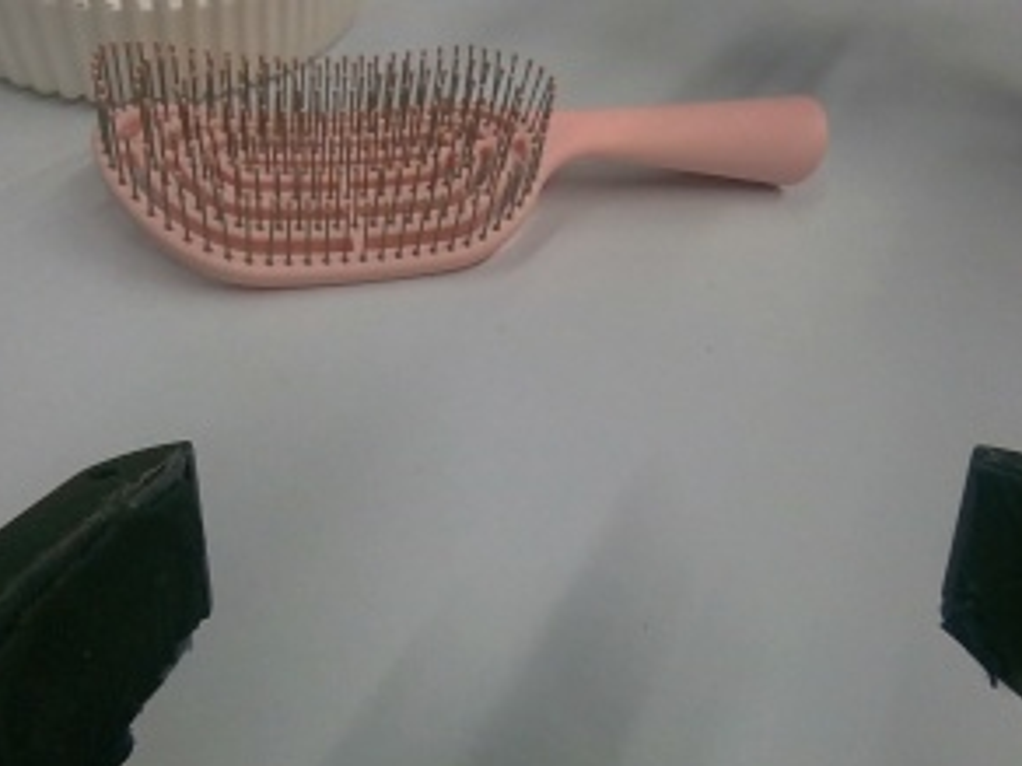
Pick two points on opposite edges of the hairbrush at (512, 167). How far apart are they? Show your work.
True size ≈ 22.3 cm
Opposite edges: (98, 163), (812, 170)
Size in the image = sqrt((812 - 98)^2 + (170 - 163)^2) = 714 px
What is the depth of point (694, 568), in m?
0.17
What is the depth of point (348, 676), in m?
0.14
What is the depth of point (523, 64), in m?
0.30
